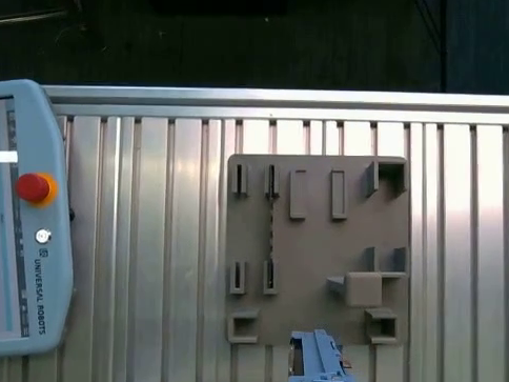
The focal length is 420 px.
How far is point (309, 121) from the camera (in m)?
0.492
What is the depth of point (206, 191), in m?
0.484
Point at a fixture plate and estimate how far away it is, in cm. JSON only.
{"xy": [318, 249], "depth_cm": 47.3}
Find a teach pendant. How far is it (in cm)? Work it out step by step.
Pixel: (2, 206)
Edge pixels: (16, 80), (16, 355)
Apparent span = 355 - 80 = 275 px
Physical span ≈ 29.3 cm
Depth = focal length * physical span / apparent span = 420 * 29.3 / 275 = 44.7 cm
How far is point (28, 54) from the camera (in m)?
1.317
